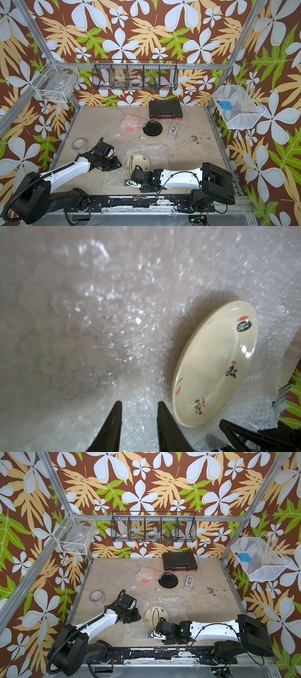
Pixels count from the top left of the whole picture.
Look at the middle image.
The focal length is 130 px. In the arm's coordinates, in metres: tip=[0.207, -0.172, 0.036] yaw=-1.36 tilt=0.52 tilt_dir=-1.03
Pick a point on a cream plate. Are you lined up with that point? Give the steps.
Cream plate: at (214, 366)
Spot straight below the gripper: (125, 386)
Error right in the picture ≈ 0.130 m
Error up in the picture ≈ -0.014 m, after correcting for the viewing angle (in raw pixels, the point is above the landing spot)
Picture right, in the arm's axes = (cos(yaw), sin(yaw)) = (cos(-1.36), sin(-1.36)) = (0.209, -0.978)
Picture up, in the arm's axes = (-sin(yaw), cos(yaw)) = (0.978, 0.209)
Move = error right · picture right + error up · picture up = 0.130 · (0.209, -0.978) + (-0.014) · (0.978, 0.209) = (0.013, -0.130) m
Target = tip + move = (0.207, -0.172) + (0.013, -0.130) = (0.220, -0.302) m
Length of the move = √(0.013² + (-0.130)²) = 0.131 m
Lined up (within 0.02 m)? 0.131 ≥ 0.02, so no
